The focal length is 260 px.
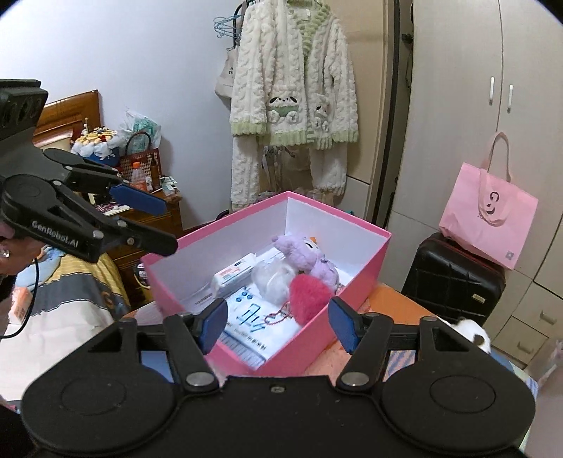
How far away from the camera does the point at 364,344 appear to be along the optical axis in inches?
3.03

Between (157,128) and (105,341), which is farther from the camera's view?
(157,128)

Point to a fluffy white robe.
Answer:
(292, 88)

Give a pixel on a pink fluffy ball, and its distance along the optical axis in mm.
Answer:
(310, 294), 316 mm

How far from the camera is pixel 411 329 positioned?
8.6cm

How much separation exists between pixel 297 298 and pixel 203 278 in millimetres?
154

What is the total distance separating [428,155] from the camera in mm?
832

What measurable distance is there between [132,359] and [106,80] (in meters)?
1.454

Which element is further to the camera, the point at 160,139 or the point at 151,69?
the point at 160,139

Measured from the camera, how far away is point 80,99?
0.850 meters

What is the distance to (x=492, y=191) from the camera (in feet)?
2.075

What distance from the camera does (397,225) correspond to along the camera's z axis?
1047 mm

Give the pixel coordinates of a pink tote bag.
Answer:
(489,215)

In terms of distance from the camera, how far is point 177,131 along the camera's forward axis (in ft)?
4.265

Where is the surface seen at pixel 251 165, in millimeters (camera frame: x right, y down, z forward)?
(-99, -318, 1009)

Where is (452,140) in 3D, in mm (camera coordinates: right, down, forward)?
(632, -377, 735)

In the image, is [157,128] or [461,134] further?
[157,128]

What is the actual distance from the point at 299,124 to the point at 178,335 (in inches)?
38.81

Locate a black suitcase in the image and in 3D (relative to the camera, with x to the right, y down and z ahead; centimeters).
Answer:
[454,278], at (58.1, 11.0, 71.1)

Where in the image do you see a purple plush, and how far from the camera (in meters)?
(310, 257), 0.352 meters

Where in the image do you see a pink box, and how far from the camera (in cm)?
(355, 285), 30.0 cm

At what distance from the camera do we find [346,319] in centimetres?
11.3

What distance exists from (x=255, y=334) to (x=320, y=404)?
28.6 centimetres
